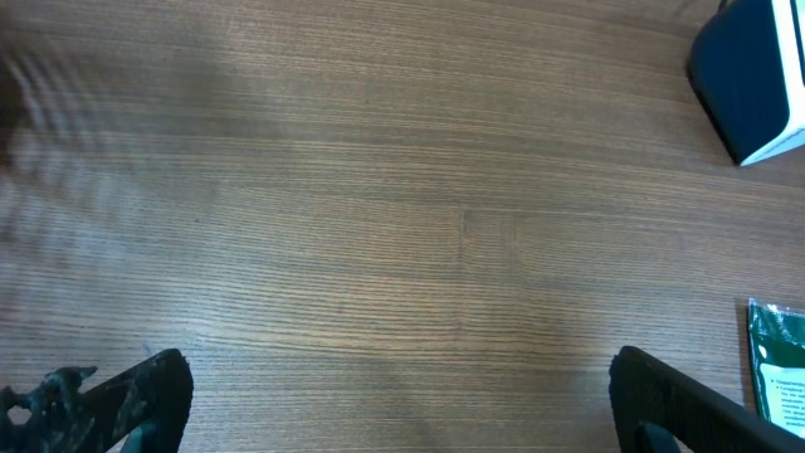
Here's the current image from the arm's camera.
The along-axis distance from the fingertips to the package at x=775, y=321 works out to 16.5 cm.
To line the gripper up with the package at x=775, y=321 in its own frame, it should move 27.2 cm right and 11.9 cm down.
